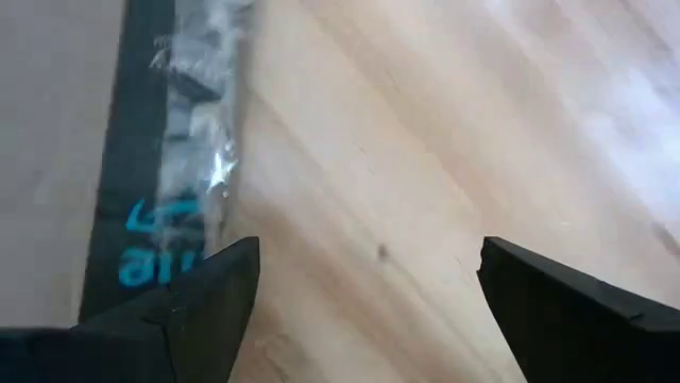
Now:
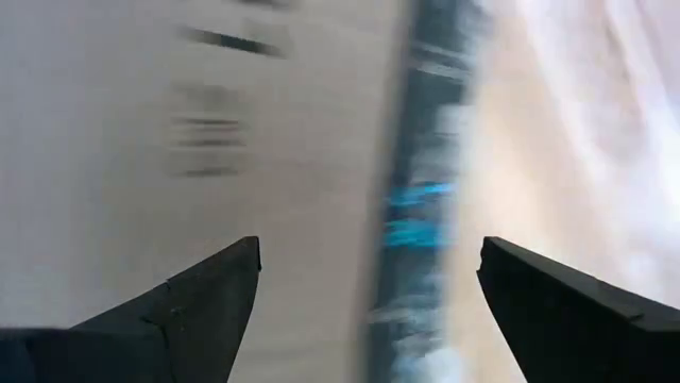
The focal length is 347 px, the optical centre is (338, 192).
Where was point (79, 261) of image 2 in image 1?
[20, 222]
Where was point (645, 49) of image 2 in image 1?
out of view
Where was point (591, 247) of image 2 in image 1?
[540, 119]
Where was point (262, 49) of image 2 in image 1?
out of view
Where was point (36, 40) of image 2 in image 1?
out of view
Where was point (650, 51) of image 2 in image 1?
out of view
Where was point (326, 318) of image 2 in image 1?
[309, 234]
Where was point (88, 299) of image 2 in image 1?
[38, 264]
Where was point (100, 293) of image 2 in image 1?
[51, 254]
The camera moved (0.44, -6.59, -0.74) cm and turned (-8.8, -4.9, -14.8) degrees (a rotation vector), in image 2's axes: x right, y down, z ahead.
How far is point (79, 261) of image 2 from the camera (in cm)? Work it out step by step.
Match in image 1: (20, 222)
Lens distortion: small
Corrected for the turn = (20, 222) rotated by (8.8, 4.9, 14.8) degrees = (75, 95)
Shift in y = 95 - 261 = -166 px
Pixels from centre = 95 - 192 = -97 px
Depth = (focal length * move down - pixels from centre * move ahead) / shift = (347 * (-6.59) - (-97) * (-0.74)) / (-166) = (-2286.73 - 71.78) / (-166) = -2358.51 / (-166) = 14.2 cm
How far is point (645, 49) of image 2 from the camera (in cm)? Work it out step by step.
Match in image 1: out of view, so can't triangulate
Depth: about 17.9 cm
